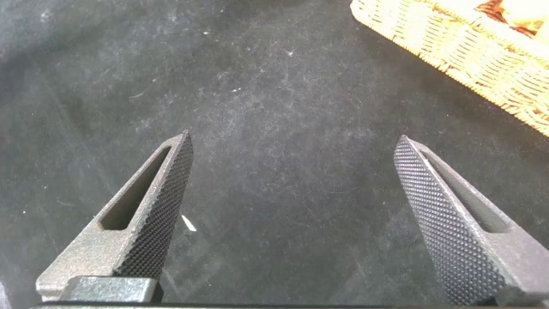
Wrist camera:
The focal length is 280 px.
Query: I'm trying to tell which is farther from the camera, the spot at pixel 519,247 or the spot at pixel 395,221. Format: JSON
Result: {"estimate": "spot at pixel 395,221"}
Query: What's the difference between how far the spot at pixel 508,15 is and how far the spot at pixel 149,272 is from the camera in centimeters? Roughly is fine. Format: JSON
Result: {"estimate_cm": 17}
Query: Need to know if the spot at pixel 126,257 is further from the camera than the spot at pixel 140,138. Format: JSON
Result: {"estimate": false}
